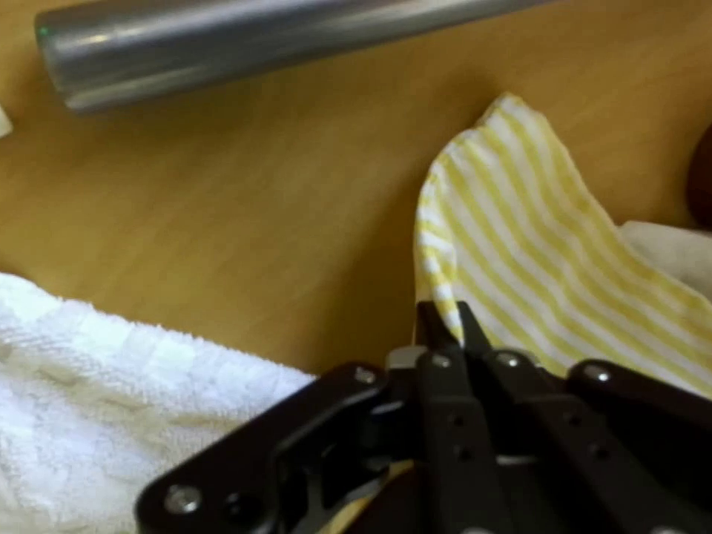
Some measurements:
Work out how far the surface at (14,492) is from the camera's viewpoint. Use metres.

0.152 m

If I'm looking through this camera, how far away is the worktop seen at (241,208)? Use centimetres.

15.4 cm

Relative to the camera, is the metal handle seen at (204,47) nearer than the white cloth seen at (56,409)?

Yes

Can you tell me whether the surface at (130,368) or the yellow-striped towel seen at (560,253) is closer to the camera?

The surface at (130,368)

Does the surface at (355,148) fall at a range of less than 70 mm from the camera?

No

